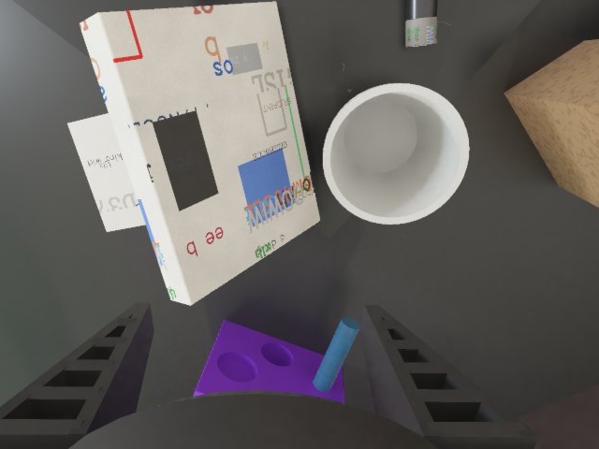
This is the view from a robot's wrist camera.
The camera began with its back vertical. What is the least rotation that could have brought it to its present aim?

Approx. 70 deg

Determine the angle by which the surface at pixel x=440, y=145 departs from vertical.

Approx. 8 deg

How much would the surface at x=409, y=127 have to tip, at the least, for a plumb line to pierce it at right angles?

Approx. 0 deg

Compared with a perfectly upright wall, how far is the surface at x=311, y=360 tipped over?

Approx. 0 deg

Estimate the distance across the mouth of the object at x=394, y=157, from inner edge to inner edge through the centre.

Approx. 5 centimeters

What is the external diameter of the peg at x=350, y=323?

Approx. 1 centimeter

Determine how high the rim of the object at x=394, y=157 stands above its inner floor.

Approx. 5 centimeters

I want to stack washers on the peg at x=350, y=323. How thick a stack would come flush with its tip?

Approx. 5 centimeters

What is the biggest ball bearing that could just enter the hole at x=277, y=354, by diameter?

Approx. 2 centimeters

